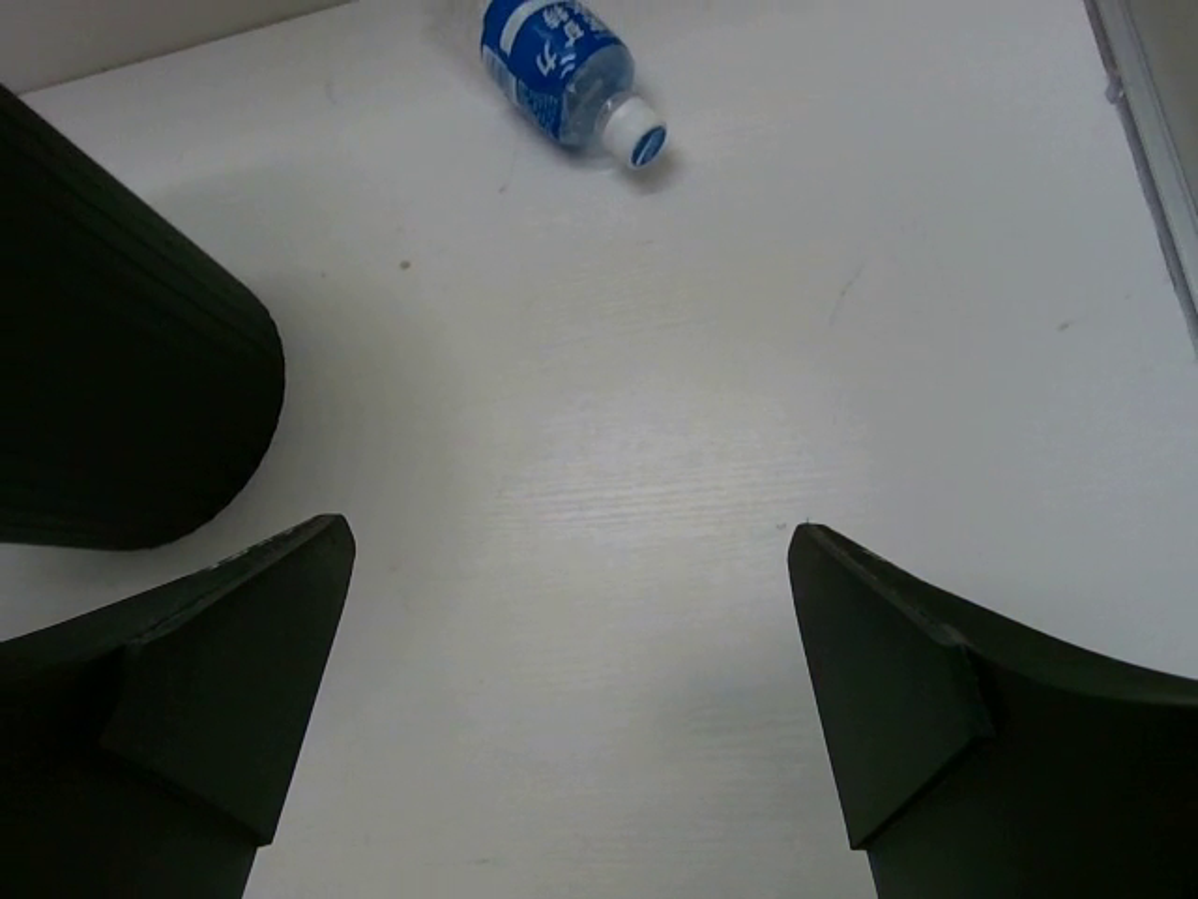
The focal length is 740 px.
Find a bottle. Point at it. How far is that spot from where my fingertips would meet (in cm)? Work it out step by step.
Where the fingertips would meet: at (568, 542), depth ≈ 14.9 cm
Bottle: at (558, 64), depth ≈ 38.1 cm
Ahead = object depth − fingertip depth = 38.1 − 14.9 = 23.2 cm
Right of the fingertips ≈ -1.5 cm
Down from the fingertips ≈ -22.4 cm
Straight-line distance = √(ahead² + right² + down²) = √(23.2² + (-1.5)² + (-22.4)²) = 32.3 cm
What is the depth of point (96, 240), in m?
0.306
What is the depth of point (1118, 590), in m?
0.308
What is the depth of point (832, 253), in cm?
37.9
